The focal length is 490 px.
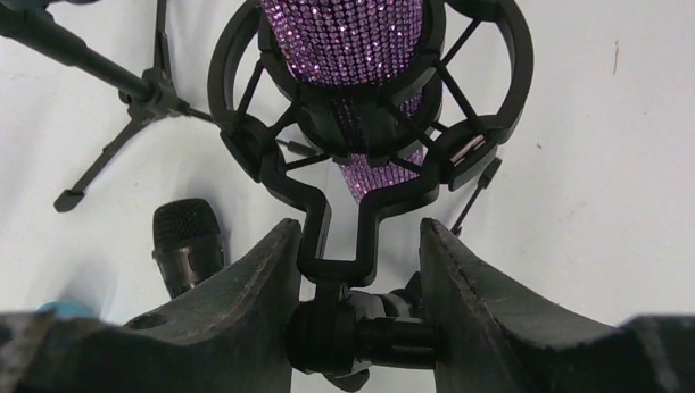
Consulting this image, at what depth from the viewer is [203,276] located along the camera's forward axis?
33.4 cm

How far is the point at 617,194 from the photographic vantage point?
319mm

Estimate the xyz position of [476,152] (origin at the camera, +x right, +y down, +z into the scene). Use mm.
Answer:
(37, -13, 139)

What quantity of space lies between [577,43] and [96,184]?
0.386 m

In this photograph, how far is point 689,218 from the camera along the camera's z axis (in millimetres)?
308

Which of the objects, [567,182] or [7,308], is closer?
[567,182]

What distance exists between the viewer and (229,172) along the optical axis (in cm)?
37.8

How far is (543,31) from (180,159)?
291mm

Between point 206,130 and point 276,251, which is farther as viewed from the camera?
point 206,130

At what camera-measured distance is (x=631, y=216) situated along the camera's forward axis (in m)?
0.315

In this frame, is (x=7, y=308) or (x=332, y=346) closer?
(x=332, y=346)

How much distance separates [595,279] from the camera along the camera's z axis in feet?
1.035

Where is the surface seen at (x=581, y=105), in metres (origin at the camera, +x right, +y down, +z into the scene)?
(0.162, -0.064, 0.330)

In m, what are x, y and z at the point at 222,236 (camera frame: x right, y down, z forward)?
(-0.089, 0.028, 0.354)

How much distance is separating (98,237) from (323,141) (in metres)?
0.312

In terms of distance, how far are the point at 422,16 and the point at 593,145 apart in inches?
9.62

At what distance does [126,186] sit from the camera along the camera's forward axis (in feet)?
1.297

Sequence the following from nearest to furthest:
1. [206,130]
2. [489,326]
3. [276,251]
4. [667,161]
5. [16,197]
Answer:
[489,326] → [276,251] → [667,161] → [206,130] → [16,197]

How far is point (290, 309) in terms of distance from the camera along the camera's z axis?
11.0 cm

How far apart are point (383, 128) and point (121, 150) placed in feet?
1.060

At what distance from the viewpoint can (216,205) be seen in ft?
1.237

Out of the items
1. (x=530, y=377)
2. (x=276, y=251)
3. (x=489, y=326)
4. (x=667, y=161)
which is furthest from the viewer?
(x=667, y=161)

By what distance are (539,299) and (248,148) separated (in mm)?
96
